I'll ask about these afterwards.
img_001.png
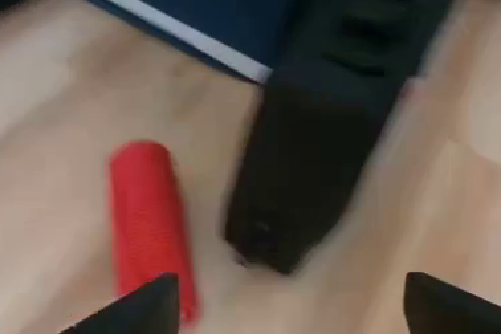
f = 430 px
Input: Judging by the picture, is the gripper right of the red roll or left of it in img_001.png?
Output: right
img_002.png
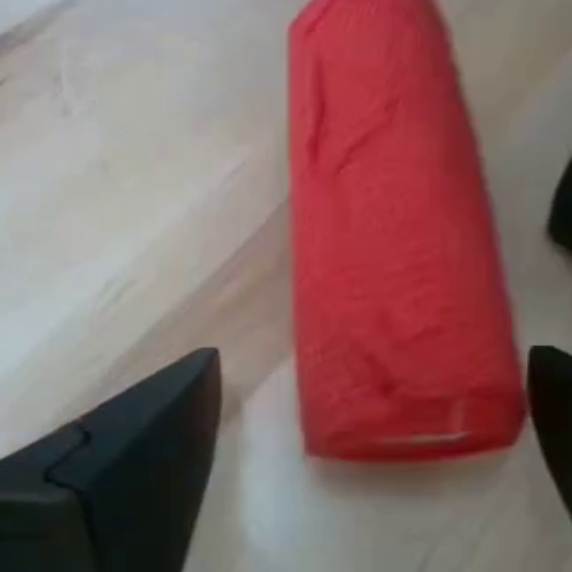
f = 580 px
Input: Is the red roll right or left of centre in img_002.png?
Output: right
